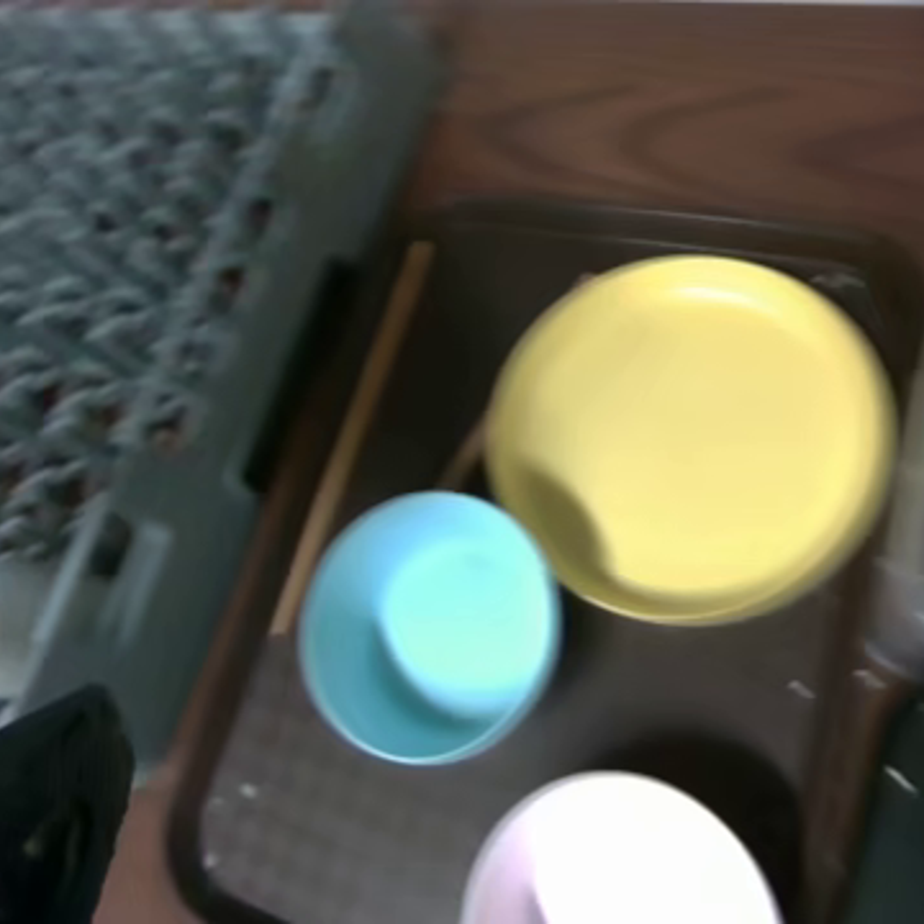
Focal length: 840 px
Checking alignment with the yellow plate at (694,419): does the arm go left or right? For the yellow plate at (694,419), it's right.
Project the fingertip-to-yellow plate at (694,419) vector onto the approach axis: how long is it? Roughly 12.3 in.
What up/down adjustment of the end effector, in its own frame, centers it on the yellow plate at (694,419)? You'd move 3.3 in down.
